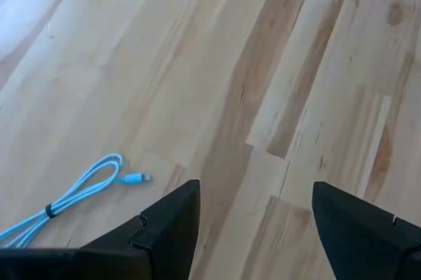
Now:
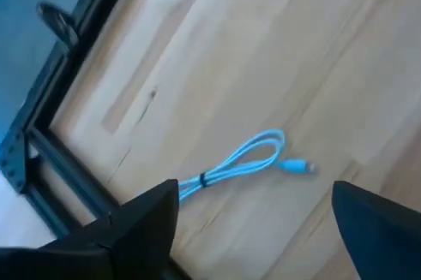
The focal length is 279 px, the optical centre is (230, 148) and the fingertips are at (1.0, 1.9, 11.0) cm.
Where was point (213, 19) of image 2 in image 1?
[44, 71]
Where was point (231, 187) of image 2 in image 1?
[78, 212]
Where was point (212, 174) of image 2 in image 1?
[59, 202]
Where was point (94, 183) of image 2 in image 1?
out of view
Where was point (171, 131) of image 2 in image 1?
[8, 174]
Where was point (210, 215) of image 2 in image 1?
[61, 244]
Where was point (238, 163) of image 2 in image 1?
[84, 187]
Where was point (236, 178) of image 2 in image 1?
[83, 201]
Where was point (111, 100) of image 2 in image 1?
out of view
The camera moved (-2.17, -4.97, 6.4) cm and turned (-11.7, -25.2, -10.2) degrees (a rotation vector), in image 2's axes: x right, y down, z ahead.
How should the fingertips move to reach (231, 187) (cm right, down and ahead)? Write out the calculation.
Same point in image 1: (78, 212)
Lens distortion: small
With the camera's turn undone = (78, 212) rotated by (11.7, 25.2, 10.2) degrees = (212, 135)
Disparity in y = 135 - 187 = -52 px
Pixels from centre = 135 - 148 = -13 px
Depth = (focal length · move down - pixels from centre · move ahead) / disparity = (279 · (-4.97) - (-13) · 6.4) / (-52) = (-1386.63 - (-83.2)) / (-52) = -1303.43 / (-52) = 25.1 cm
Right of the camera = (x - centre x) · depth / focal length = (231 - 230) · 25.1 / 279 = 0.1 cm
Down from the camera = (y - centre y) · depth / focal length = (187 - 148) · 25.1 / 279 = 3.5 cm
Offset = (right, down, depth) - fingertips = (0.1, 3.5, 25.1) - (1.0, 1.9, 11.0) = (-0.9, 1.6, 14.1) cm
Would the fingertips close on that exact spot? no
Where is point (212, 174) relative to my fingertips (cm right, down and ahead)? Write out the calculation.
Same point in image 1: (59, 202)
Lens distortion: small
With the camera's turn undone = (59, 202) rotated by (11.7, 25.2, 10.2) degrees = (199, 124)
Disparity in y = 124 - 174 = -50 px
Pixels from centre = 124 - 148 = -24 px
Depth = (focal length · move down - pixels from centre · move ahead) / disparity = (279 · (-4.97) - (-24) · 6.4) / (-50) = (-1386.63 - (-153.6)) / (-50) = -1233.03 / (-50) = 24.7 cm
Right of the camera = (x - centre x) · depth / focal length = (212 - 230) · 24.7 / 279 = -1.6 cm
Down from the camera = (y - centre y) · depth / focal length = (174 - 148) · 24.7 / 279 = 2.3 cm
Offset = (right, down, depth) - fingertips = (-1.6, 2.3, 24.7) - (1.0, 1.9, 11.0) = (-2.6, 0.4, 13.7) cm
Would the fingertips close on that exact spot? no
